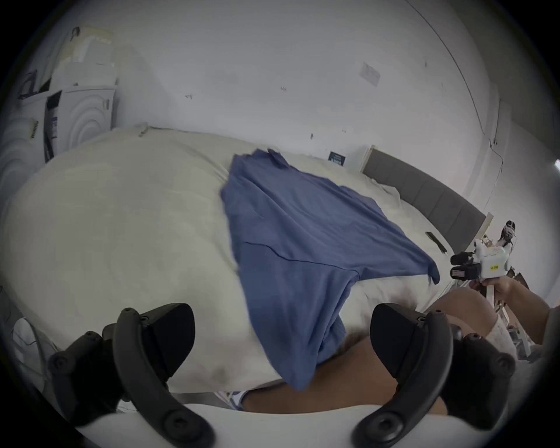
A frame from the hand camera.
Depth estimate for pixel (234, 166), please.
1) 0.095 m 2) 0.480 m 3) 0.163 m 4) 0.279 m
2)
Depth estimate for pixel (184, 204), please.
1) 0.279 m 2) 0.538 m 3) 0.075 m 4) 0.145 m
1)
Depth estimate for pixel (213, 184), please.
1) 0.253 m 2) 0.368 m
2)
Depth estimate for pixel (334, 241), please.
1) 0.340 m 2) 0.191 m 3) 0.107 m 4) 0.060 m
1)
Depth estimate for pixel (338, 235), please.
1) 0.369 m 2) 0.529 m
1)
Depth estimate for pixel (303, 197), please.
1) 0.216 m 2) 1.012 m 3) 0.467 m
3)
